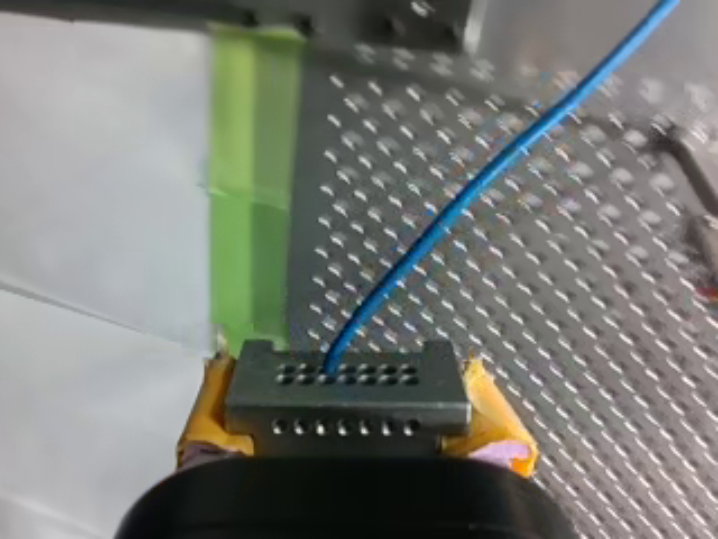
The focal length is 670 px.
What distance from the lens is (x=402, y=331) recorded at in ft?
1.363

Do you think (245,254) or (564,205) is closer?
(564,205)

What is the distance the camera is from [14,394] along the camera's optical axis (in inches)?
21.02

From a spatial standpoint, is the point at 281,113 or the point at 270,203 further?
the point at 270,203

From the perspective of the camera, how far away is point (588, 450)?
0.426 m

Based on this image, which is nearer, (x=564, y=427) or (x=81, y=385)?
(x=564, y=427)

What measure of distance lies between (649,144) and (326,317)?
8.06 inches

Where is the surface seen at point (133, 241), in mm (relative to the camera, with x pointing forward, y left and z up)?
(432, 146, 18)

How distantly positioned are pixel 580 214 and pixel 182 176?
22.7 cm

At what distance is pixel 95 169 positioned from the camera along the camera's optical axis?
1.366 feet

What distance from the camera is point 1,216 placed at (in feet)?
1.483

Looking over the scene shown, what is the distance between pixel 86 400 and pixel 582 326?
36.6cm

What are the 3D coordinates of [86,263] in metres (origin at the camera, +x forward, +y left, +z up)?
(0.451, 0.184, 0.004)

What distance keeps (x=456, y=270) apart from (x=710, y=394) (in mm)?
160

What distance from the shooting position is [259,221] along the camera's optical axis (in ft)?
1.324

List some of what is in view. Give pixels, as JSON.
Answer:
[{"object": "connector", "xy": [348, 389]}]

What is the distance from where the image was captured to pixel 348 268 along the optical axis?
0.405 meters

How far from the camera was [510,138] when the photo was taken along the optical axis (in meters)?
0.350
